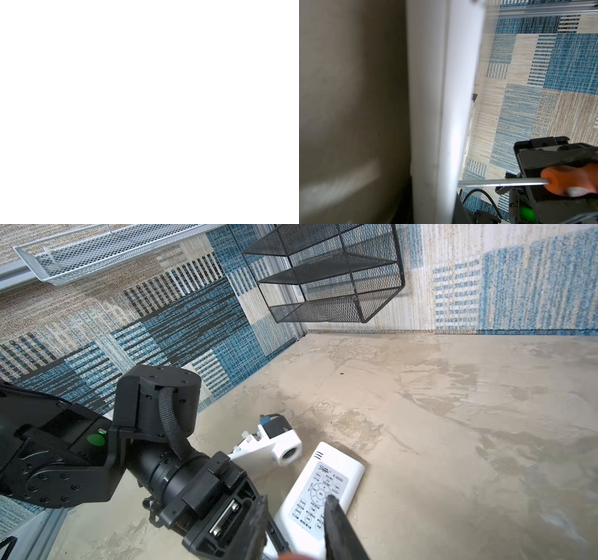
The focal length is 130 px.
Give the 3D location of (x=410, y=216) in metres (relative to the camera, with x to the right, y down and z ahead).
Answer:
(-0.020, 0.050, 0.068)

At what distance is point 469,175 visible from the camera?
31.65 inches

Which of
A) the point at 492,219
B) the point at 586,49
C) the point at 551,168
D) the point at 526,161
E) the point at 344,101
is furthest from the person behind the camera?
the point at 586,49

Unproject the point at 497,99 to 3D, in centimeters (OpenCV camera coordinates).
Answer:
(23.8, -6.4, 71.9)

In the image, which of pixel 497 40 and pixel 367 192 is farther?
pixel 497 40

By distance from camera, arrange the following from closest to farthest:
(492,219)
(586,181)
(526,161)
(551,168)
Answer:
1. (586,181)
2. (551,168)
3. (526,161)
4. (492,219)

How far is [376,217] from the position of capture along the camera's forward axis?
0.061 m

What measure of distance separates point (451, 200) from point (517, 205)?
10.40 inches

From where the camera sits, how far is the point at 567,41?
624mm

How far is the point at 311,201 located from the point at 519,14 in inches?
32.60

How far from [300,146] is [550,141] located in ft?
0.769

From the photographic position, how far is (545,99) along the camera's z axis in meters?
0.667

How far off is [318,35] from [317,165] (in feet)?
0.100

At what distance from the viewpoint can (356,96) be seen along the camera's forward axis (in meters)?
0.038

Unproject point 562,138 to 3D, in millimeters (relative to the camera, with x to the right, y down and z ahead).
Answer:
(143, 32, 196)

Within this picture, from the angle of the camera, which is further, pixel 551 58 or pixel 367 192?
pixel 551 58

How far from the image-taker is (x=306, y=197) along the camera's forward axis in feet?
0.100

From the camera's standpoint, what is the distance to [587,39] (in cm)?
60.7

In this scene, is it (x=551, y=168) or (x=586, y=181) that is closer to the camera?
(x=586, y=181)

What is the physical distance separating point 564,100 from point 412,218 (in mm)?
776

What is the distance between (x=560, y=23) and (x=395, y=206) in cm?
83.5

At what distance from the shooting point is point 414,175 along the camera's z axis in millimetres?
55

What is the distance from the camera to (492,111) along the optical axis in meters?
0.732
